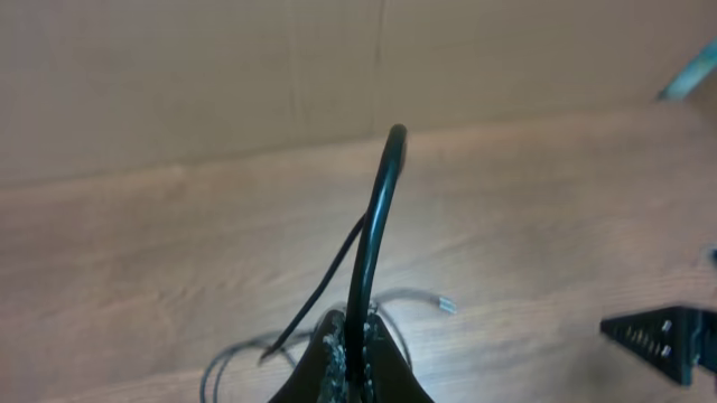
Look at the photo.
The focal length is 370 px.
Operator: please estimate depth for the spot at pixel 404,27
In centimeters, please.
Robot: 55.7 centimeters
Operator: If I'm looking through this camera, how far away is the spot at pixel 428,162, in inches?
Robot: 28.6 inches
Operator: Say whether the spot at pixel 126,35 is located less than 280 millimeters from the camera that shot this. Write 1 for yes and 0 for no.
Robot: 0
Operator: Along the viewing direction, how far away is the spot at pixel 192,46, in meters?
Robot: 0.512 meters
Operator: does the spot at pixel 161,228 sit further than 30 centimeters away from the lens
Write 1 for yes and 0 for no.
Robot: 1
